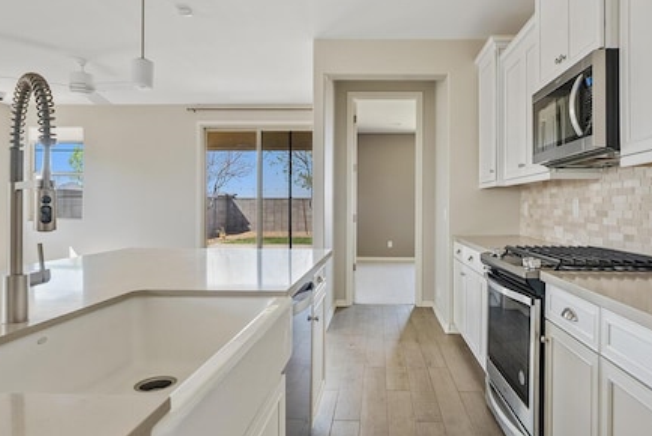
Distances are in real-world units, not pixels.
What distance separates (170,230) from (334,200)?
341cm

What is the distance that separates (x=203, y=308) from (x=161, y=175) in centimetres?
606

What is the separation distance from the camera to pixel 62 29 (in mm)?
3869

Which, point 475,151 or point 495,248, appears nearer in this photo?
point 495,248

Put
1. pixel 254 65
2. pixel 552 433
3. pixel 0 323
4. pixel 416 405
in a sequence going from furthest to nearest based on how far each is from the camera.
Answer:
1. pixel 254 65
2. pixel 416 405
3. pixel 552 433
4. pixel 0 323

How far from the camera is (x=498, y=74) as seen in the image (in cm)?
312

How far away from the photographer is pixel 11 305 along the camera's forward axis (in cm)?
102

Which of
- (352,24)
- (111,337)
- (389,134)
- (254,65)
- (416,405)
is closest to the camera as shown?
(111,337)

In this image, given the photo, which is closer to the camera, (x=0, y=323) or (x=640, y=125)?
(x=0, y=323)

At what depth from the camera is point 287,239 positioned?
701cm

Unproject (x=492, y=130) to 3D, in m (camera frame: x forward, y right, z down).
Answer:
(3.25, 1.33, -0.70)

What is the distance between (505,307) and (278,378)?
1254 millimetres

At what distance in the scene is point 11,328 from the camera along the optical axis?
98 centimetres

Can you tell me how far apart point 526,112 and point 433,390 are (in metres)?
1.87

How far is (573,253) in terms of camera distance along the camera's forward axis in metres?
1.99

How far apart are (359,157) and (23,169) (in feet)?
25.5

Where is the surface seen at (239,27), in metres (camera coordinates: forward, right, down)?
(3.69, -0.73, -1.65)

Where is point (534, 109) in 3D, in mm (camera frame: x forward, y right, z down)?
(2308, 1199, -625)

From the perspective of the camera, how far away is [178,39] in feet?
13.2

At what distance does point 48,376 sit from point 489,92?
10.9ft

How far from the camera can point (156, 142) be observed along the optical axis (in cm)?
693

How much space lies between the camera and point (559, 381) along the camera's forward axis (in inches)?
60.5

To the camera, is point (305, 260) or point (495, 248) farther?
point (495, 248)
